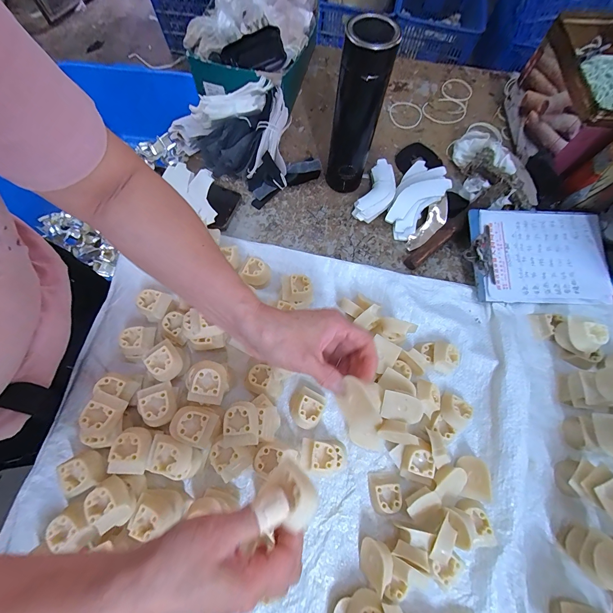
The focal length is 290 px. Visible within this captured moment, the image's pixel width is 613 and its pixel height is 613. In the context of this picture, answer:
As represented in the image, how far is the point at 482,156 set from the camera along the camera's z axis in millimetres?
498

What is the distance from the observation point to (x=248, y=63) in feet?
1.62

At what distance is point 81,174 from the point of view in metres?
0.22

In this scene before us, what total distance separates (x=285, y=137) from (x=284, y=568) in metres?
0.63

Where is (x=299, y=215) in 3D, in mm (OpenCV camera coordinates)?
(-11, -158, 508)

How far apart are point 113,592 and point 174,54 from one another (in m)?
2.38

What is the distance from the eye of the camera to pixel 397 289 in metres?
0.45

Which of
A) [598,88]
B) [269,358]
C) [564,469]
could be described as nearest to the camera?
[269,358]

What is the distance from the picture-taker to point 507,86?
62.1 cm

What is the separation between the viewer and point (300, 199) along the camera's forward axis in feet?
1.71

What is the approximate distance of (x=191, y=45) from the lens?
1.624ft

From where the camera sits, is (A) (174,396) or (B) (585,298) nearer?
(A) (174,396)

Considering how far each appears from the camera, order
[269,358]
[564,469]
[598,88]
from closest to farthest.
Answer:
1. [269,358]
2. [564,469]
3. [598,88]

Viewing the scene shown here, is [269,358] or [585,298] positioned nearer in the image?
[269,358]

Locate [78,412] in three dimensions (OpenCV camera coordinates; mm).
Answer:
(-299, 138, 384)

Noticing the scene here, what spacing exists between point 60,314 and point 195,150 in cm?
35.5

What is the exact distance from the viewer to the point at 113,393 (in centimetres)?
35.6

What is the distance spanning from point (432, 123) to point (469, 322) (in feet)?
1.41

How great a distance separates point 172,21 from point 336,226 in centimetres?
193.0

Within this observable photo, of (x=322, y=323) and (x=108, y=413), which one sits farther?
(x=108, y=413)

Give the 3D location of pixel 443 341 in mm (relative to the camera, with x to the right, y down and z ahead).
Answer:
(197, 50, 418)

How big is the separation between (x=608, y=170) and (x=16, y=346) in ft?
2.61

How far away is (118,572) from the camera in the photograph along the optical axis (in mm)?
179
